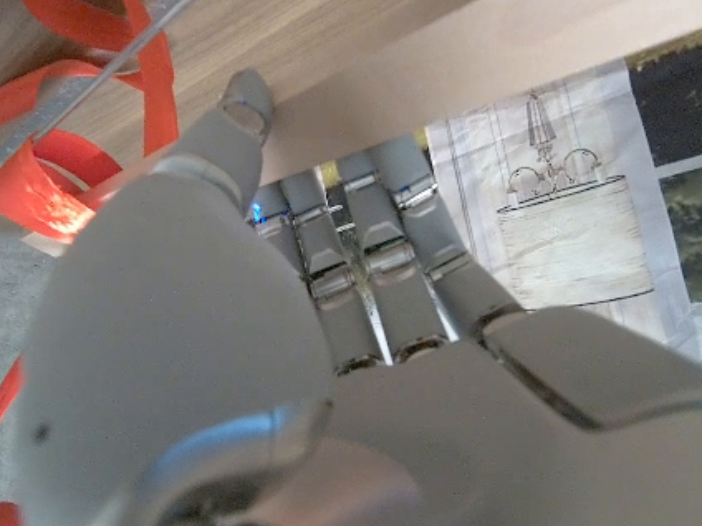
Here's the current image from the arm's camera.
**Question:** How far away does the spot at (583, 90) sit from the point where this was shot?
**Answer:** ~0.438 meters

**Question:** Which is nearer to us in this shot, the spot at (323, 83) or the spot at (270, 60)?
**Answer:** the spot at (323, 83)

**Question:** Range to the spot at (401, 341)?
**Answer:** ~0.110 meters

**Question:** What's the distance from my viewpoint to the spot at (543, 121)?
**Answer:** ~0.448 meters

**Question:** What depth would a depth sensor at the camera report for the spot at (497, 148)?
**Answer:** ~0.462 meters

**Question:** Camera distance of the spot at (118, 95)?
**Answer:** ~0.397 meters

